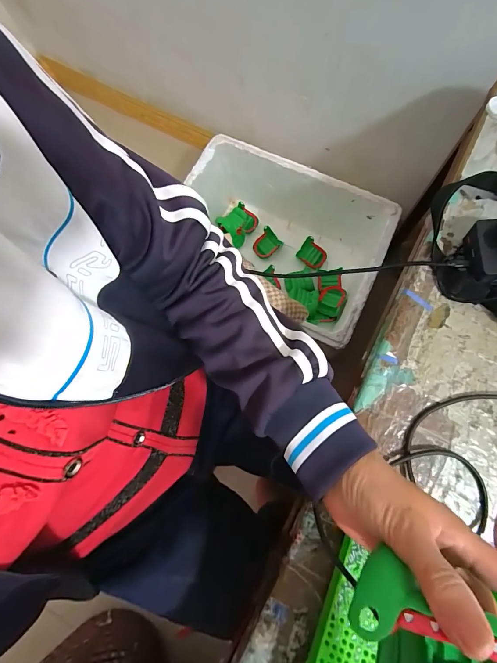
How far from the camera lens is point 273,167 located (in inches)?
35.86

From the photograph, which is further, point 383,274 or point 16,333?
point 383,274

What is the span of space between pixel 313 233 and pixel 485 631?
1.126 m

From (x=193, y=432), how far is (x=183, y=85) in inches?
45.17

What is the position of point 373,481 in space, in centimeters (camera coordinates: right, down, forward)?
(8.5, 9.8, 21.5)

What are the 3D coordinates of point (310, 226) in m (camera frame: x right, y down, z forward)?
(0.233, -0.390, 1.106)

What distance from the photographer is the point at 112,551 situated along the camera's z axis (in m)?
0.444

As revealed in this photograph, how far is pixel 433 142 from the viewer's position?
2.395 feet

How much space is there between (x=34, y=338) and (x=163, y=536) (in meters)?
0.393

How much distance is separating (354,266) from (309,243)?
17.5cm

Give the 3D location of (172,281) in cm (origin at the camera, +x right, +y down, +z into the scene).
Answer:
(-6.5, -4.8, 29.6)

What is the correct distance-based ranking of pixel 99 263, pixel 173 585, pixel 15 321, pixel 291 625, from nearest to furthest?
pixel 15 321, pixel 99 263, pixel 291 625, pixel 173 585

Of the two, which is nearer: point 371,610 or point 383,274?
point 371,610

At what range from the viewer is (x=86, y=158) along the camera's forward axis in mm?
186

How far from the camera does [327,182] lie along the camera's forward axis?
2.817 feet

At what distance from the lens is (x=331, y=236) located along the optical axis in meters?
1.109

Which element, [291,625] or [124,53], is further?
[124,53]

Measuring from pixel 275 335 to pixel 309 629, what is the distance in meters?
0.288

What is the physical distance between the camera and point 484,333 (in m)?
0.362

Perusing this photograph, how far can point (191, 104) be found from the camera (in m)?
1.091

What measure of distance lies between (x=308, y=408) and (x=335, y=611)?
0.693 ft

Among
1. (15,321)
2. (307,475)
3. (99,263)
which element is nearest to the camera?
(15,321)

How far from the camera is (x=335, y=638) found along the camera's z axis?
0.317 m
